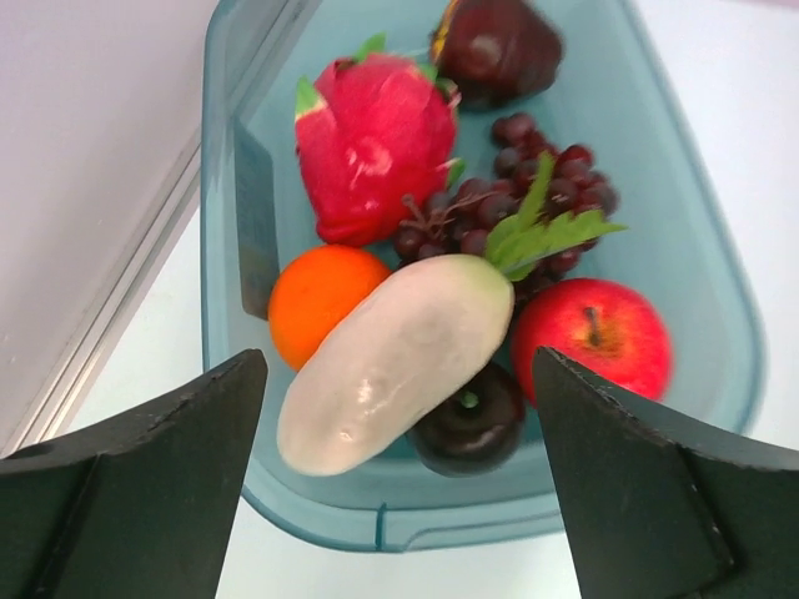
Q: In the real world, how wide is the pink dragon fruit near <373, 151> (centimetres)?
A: 8.6 cm
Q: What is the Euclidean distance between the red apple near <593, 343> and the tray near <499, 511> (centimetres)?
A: 8.7 cm
